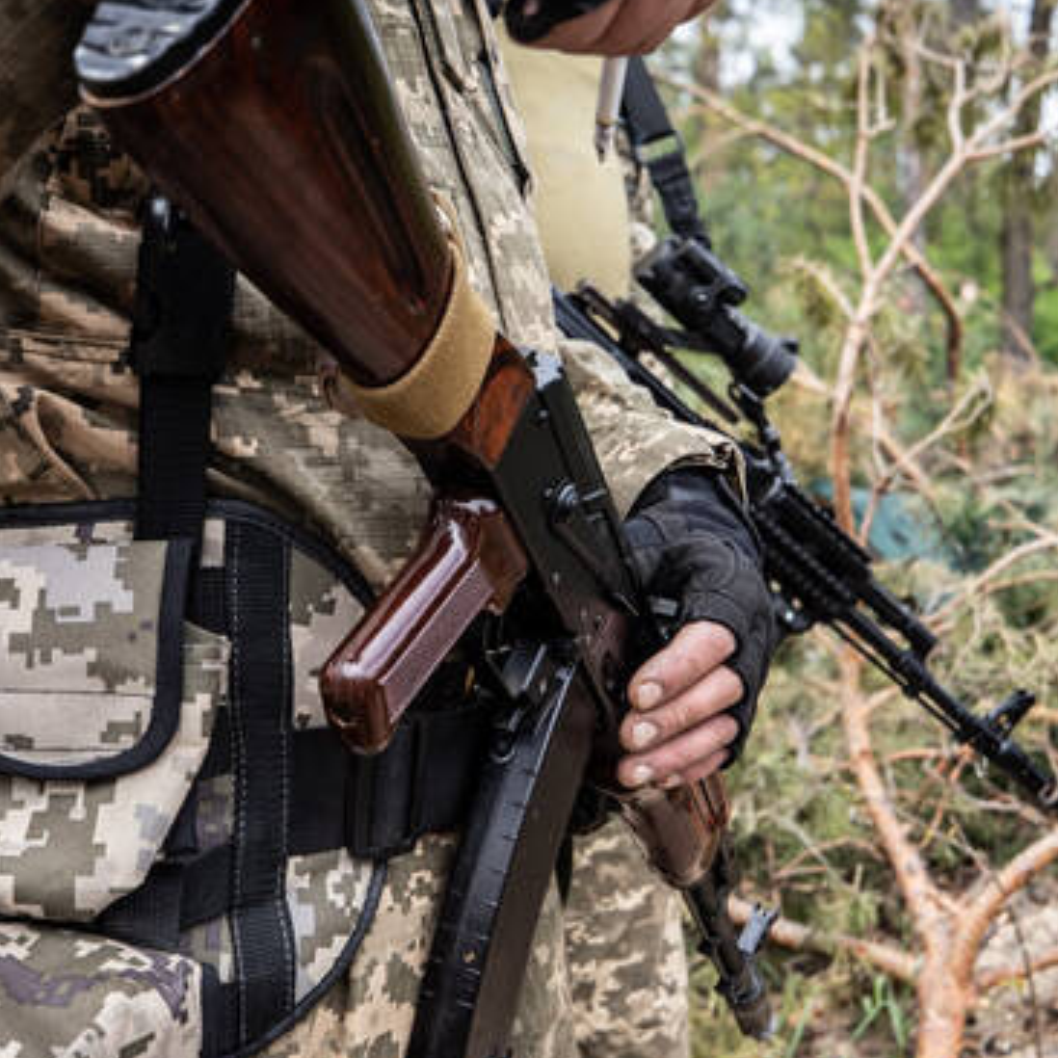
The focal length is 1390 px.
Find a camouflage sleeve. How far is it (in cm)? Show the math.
Pixel: (634, 426)
Edge pixels: (562, 359), (741, 492)
Size in pixels = √((741 - 562)² + (492 - 359)²) = 223 px
Physical size ≈ 15.3 cm
Distance from the camera = focal length × physical size / size in pixels = 1390 × 15.3 / 223 = 95.4 cm
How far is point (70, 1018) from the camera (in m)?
0.608
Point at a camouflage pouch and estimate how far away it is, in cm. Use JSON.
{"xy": [125, 738], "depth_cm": 65.8}
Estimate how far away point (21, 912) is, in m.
0.641
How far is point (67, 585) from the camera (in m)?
0.666
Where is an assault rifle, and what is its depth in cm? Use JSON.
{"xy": [432, 374], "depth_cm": 65.6}
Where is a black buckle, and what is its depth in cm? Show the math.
Pixel: (180, 299)
Edge pixels: (169, 200), (186, 377)
Size in pixels = √((186 - 169)² + (377 - 200)²) = 178 px
Physical size ≈ 8.6 cm
Distance from the camera = focal length × physical size / size in pixels = 1390 × 8.6 / 178 = 67.2 cm
